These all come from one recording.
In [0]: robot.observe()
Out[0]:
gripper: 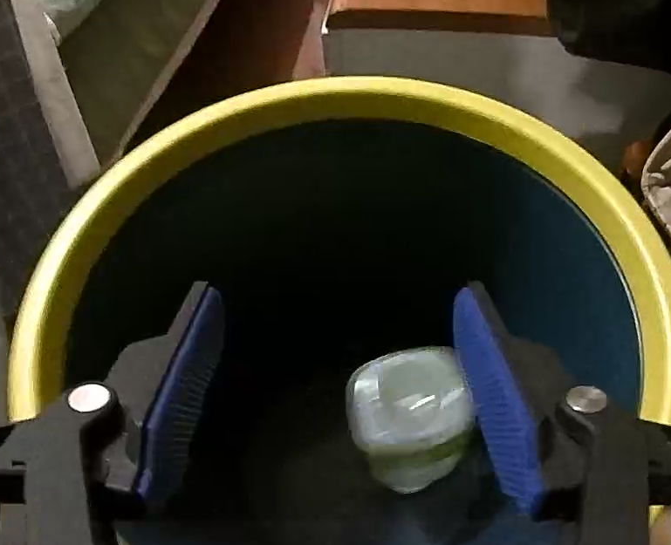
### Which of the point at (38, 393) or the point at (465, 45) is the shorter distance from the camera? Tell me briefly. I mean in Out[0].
the point at (38, 393)

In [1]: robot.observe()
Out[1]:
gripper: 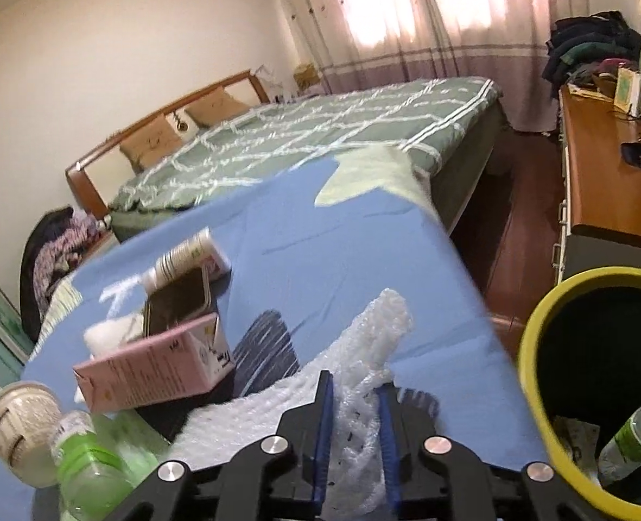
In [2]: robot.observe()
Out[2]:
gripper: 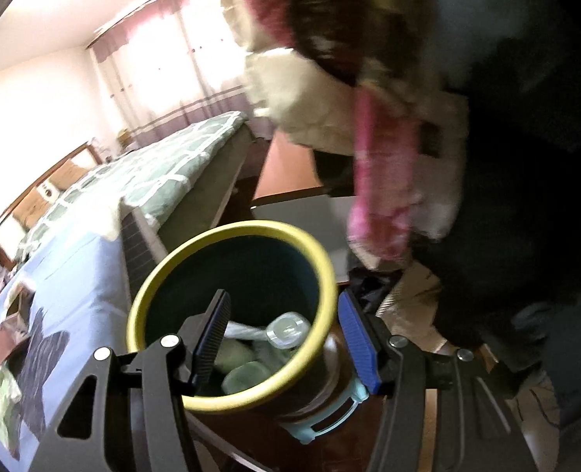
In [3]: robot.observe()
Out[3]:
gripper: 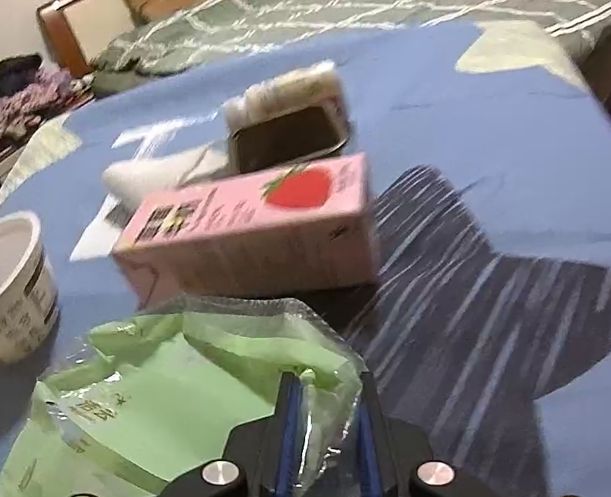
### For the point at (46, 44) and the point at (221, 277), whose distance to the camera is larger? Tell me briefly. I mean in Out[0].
I think the point at (46, 44).

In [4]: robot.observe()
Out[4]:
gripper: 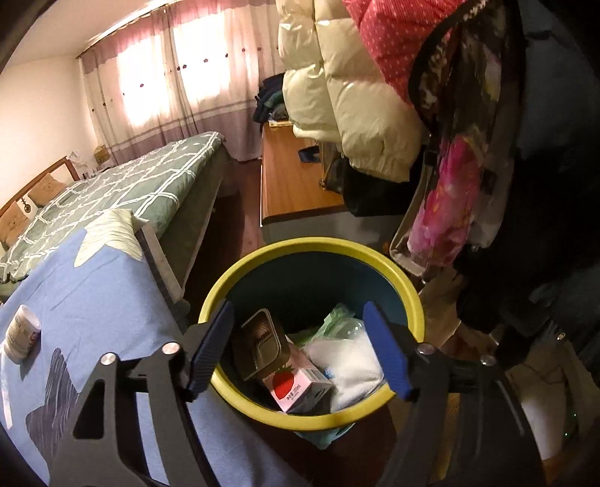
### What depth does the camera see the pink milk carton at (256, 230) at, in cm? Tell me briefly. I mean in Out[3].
Somewhere near 18.9 centimetres.

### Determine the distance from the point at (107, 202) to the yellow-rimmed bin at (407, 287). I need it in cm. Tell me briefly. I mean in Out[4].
149.6 centimetres or so.

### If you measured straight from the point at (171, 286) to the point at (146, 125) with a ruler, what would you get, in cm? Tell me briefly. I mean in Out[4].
It's about 299.6 centimetres.

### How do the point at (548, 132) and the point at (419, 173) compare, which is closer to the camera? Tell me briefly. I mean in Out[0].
The point at (548, 132) is the nearer one.

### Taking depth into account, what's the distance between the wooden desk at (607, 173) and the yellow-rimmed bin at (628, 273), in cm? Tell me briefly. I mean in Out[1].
About 59.6 centimetres.

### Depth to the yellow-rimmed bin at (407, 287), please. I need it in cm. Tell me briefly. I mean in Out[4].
23.1 centimetres.

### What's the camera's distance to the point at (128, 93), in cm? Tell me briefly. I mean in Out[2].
The depth is 237.5 centimetres.

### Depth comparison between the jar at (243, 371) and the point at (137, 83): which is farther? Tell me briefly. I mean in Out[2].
I think the point at (137, 83).

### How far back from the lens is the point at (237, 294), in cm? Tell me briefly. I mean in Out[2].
34.9 centimetres or so.

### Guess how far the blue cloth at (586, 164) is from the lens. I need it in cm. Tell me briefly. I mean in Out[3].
Its depth is about 22.9 centimetres.

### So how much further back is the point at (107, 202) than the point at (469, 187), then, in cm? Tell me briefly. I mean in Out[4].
That's about 82.5 centimetres.

